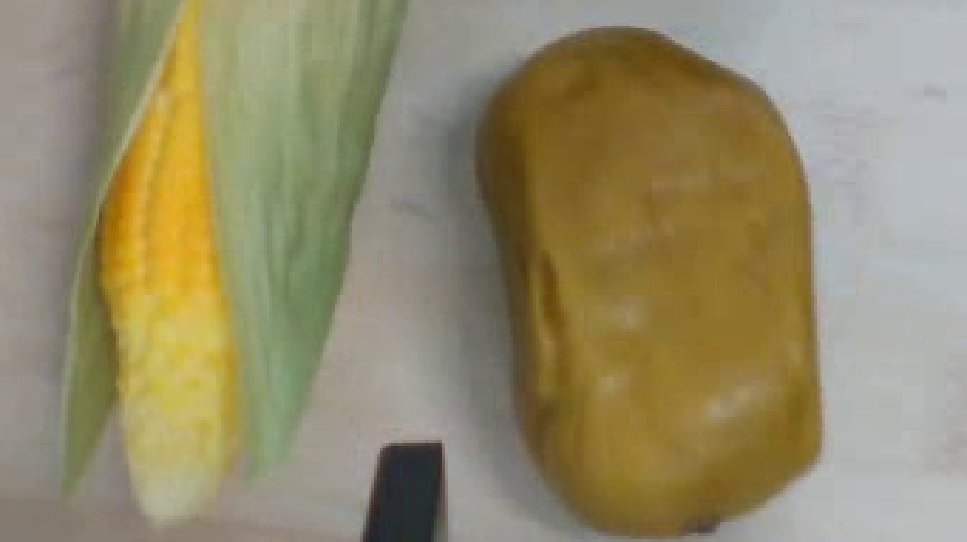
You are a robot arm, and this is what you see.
<question>Check whether the width of the potato seen at x=659, y=276 is under 0.04 m.</question>
<answer>No</answer>
<question>What would a ruler say the potato seen at x=659, y=276 is, lengthwise, in m? Answer in a sentence.</question>
<answer>In the real world, the longest dimension of the potato seen at x=659, y=276 is about 0.091 m.</answer>
<question>depth of the corn cob seen at x=245, y=9
(in m) Answer in a sentence.</question>
<answer>The distance from the camera to the corn cob seen at x=245, y=9 is 0.296 m.</answer>
